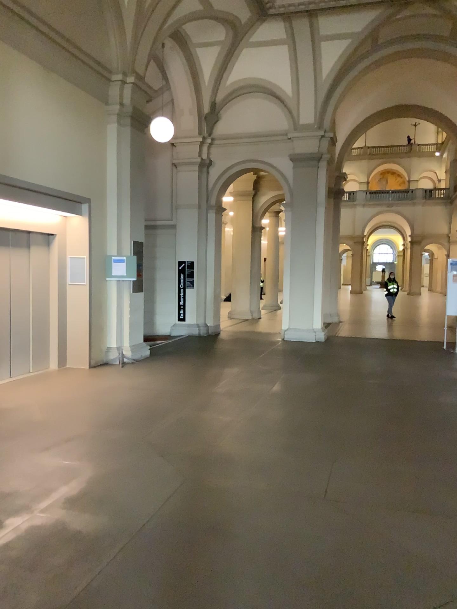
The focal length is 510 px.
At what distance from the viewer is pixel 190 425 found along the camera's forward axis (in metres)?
4.93

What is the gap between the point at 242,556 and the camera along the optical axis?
2.77 m

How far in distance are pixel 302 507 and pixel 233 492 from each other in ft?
1.62

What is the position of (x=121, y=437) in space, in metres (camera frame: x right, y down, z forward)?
(-0.95, 1.26, 4.55)

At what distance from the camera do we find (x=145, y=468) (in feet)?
12.8

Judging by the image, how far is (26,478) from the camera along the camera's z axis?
3688 mm

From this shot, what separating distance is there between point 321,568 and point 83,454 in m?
2.24

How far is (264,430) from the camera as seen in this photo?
15.9 ft

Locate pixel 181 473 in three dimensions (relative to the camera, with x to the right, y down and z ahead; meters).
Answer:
(-0.35, 1.34, 3.84)

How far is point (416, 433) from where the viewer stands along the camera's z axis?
4816 mm

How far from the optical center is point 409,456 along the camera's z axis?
4266 millimetres

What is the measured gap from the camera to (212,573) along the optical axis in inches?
103

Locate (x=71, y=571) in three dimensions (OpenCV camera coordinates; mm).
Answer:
(-804, 1407, 2604)

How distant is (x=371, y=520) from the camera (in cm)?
319
